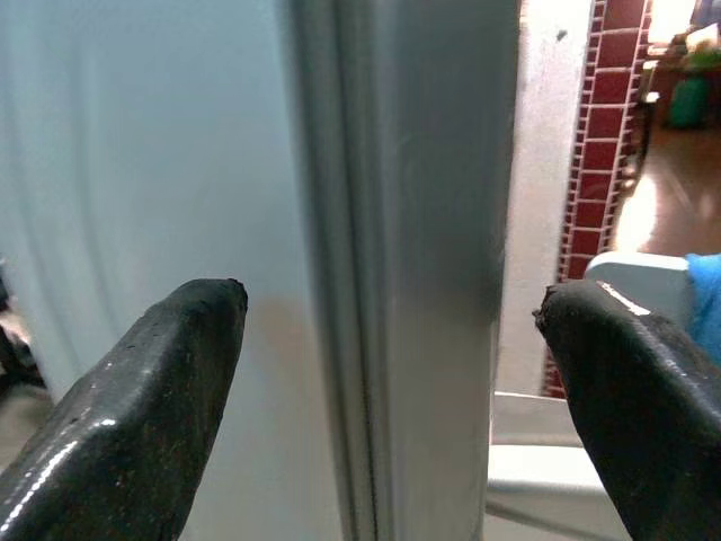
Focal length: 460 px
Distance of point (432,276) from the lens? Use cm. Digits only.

9.9

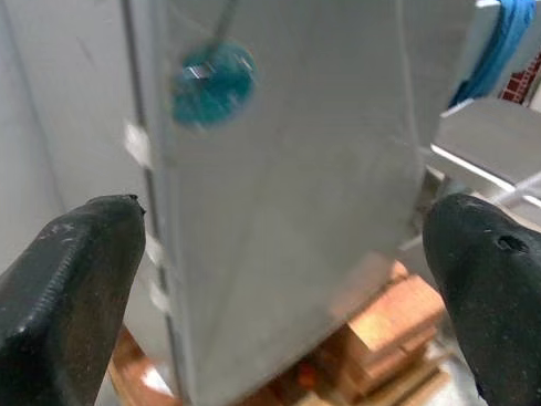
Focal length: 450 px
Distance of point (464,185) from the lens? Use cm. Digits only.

94.7

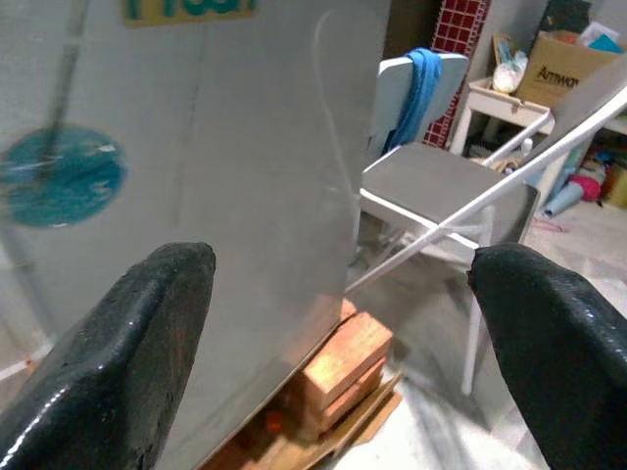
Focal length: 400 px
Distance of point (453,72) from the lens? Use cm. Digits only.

107.5

